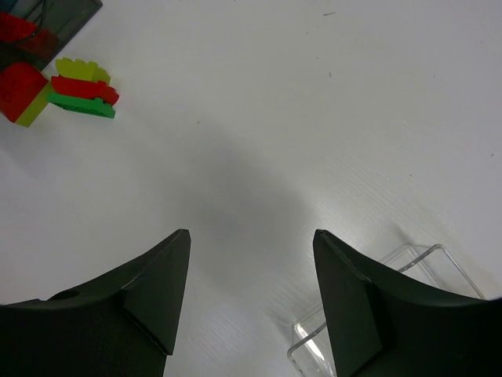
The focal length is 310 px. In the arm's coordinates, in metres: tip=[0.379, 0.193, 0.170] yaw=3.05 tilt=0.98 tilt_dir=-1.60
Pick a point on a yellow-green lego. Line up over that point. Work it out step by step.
Yellow-green lego: at (79, 70)
Going straight down, the gripper lands at: (270, 232)
Error right in the image ≈ -0.203 m
Error up in the image ≈ 0.177 m
Image right, in the arm's axes = (cos(yaw), sin(yaw)) = (cos(3.05), sin(3.05)) = (-0.996, 0.091)
Image up, in the arm's axes = (-sin(yaw), cos(yaw)) = (-0.091, -0.996)
Move = error right × image right + error up × image up = -0.203 × (-0.996, 0.091) + 0.177 × (-0.091, -0.996) = (0.186, -0.195) m
Goal = tip + move = (0.379, 0.193) + (0.186, -0.195) = (0.565, -0.002) m
Distance to move = √(0.186² + (-0.195)²) = 0.269 m
Lined up to begin with (within 0.02 m)? 0.269 ≥ 0.02, so no
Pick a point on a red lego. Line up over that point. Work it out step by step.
Red lego: at (67, 86)
Going straight down, the gripper lands at: (270, 232)
Error right in the image ≈ -0.218 m
Error up in the image ≈ 0.160 m
Image right, in the arm's axes = (cos(yaw), sin(yaw)) = (cos(3.05), sin(3.05)) = (-0.996, 0.091)
Image up, in the arm's axes = (-sin(yaw), cos(yaw)) = (-0.091, -0.996)
Move = error right × image right + error up × image up = -0.218 × (-0.996, 0.091) + 0.160 × (-0.091, -0.996) = (0.203, -0.179) m
Goal = tip + move = (0.379, 0.193) + (0.203, -0.179) = (0.582, 0.014) m
Distance to move = √(0.203² + (-0.179)²) = 0.271 m
Lined up to begin with (within 0.02 m)? 0.271 ≥ 0.02, so no
